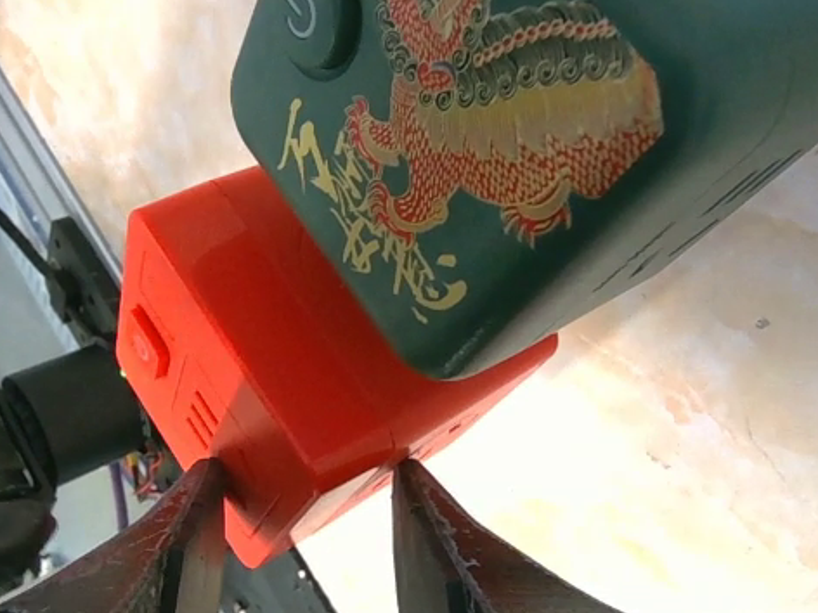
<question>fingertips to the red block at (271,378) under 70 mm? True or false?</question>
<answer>true</answer>
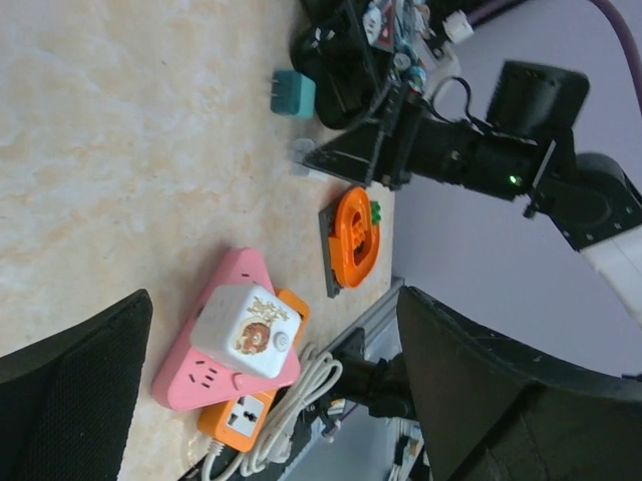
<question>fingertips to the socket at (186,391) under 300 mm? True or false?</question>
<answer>true</answer>
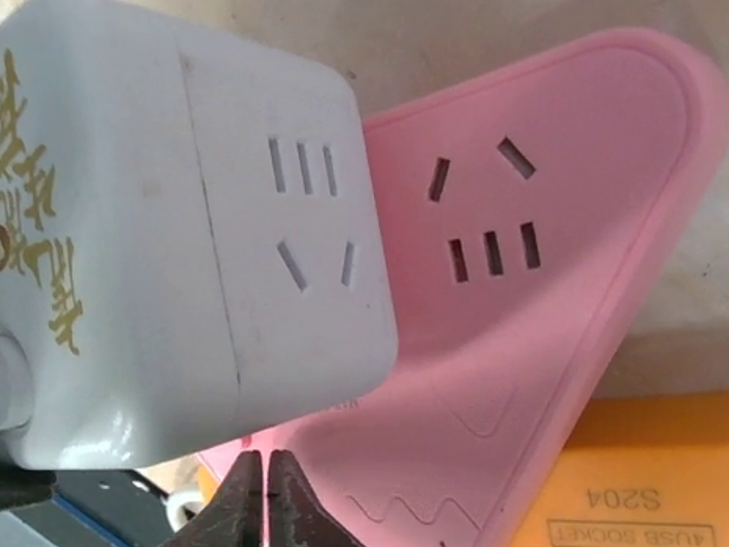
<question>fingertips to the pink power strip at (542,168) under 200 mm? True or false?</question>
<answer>true</answer>
